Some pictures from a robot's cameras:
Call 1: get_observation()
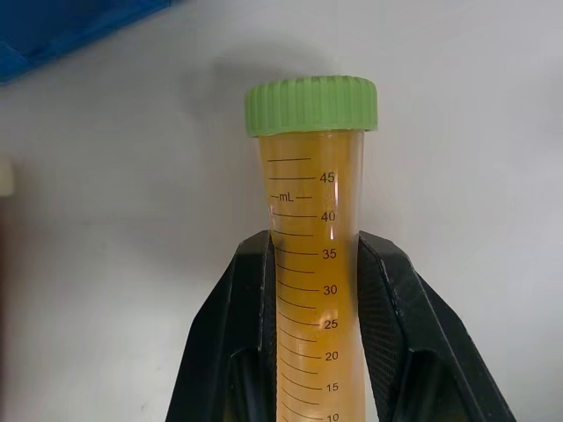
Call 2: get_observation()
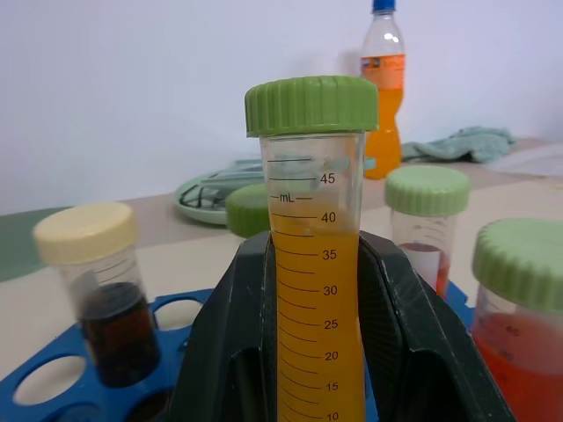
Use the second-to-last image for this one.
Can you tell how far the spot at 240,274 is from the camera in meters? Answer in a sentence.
Measured from the camera, the spot at 240,274 is 0.075m away.
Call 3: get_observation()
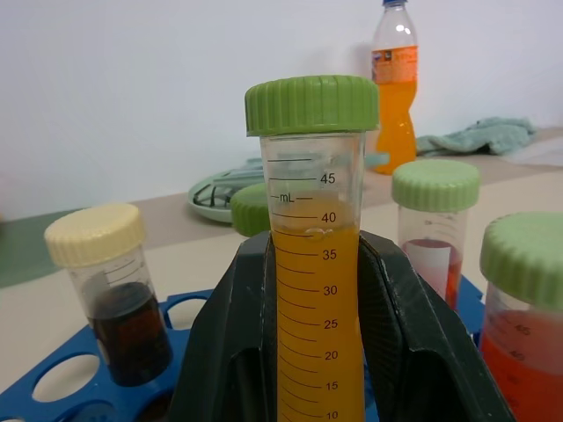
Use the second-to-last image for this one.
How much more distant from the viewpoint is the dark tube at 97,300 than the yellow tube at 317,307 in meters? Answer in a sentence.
Along the optical axis, the dark tube at 97,300 is offset behind the yellow tube at 317,307 by 0.047m.
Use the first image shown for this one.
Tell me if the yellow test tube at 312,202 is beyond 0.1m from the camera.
no
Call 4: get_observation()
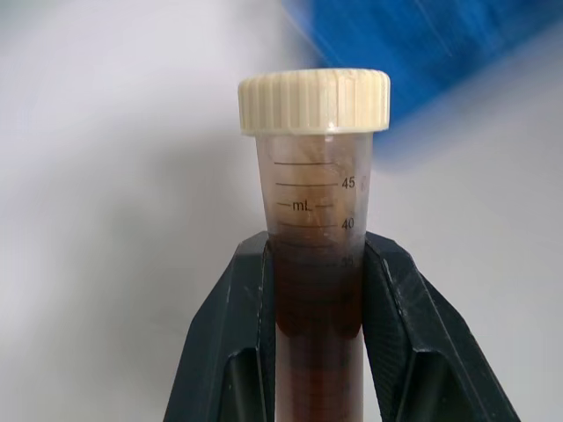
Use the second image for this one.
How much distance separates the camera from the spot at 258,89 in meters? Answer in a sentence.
The depth of the spot at 258,89 is 0.079m.
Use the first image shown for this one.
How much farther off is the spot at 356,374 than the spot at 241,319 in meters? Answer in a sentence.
Taking the spot at 241,319 as the reference, the spot at 356,374 is farther away by 0.034m.
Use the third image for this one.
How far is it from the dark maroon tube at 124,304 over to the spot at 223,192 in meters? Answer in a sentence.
Measured in 3D, the distance from the dark maroon tube at 124,304 to the spot at 223,192 is 0.296m.
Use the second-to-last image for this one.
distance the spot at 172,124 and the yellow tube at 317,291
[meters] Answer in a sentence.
A string stretched from the spot at 172,124 to the yellow tube at 317,291 would measure 0.481m.
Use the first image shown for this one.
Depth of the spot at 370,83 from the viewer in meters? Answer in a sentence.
The spot at 370,83 is at a depth of 0.083m.
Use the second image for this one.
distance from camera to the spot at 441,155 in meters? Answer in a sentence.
The camera sees the spot at 441,155 at a depth of 0.572m.
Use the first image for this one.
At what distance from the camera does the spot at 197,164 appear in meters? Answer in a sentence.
The spot at 197,164 lies at roughly 0.120m from the camera.
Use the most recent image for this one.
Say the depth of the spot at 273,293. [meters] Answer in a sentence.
The spot at 273,293 has a depth from the camera of 0.077m.
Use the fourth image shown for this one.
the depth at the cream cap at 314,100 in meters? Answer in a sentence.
Along the camera's viewing axis, the cream cap at 314,100 is 0.067m out.
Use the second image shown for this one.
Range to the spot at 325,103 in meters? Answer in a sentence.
Measured from the camera, the spot at 325,103 is 0.075m away.
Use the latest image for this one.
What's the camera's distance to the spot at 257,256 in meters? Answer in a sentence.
The depth of the spot at 257,256 is 0.078m.
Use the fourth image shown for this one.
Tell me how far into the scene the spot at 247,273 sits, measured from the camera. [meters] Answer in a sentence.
From where the picture was taken, the spot at 247,273 is about 0.072m away.
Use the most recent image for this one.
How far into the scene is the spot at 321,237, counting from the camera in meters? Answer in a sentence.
As far as I can tell, the spot at 321,237 is 0.077m from the camera.
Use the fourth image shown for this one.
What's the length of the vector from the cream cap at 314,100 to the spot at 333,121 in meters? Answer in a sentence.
The 3D distance between the cream cap at 314,100 and the spot at 333,121 comes to 0.006m.
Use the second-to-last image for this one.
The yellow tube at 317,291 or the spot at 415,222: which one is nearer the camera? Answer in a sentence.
Out of the yellow tube at 317,291 and the spot at 415,222, closest to the camera is the yellow tube at 317,291.
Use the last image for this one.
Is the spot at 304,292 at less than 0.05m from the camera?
no
